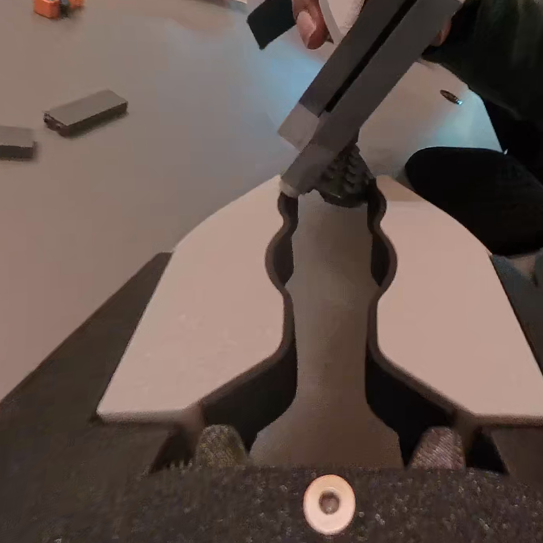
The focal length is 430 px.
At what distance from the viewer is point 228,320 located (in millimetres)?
81

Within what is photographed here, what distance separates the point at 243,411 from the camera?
0.073 meters

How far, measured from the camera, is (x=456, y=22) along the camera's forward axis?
0.266 m

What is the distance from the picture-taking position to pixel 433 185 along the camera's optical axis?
0.341 metres

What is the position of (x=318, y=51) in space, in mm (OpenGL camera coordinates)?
(58, 263, -469)

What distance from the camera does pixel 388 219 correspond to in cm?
10.1

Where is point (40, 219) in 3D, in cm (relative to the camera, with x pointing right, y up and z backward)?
(-10.8, 2.8, -22.3)

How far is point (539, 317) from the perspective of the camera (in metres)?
0.074

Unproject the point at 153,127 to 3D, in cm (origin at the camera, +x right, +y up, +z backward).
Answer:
(-7.6, 10.0, -29.1)

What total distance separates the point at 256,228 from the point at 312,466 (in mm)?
129

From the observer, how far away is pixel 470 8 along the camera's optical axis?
259 millimetres

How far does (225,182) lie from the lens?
28.0 centimetres

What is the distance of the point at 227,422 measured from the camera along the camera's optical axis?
2.84 inches
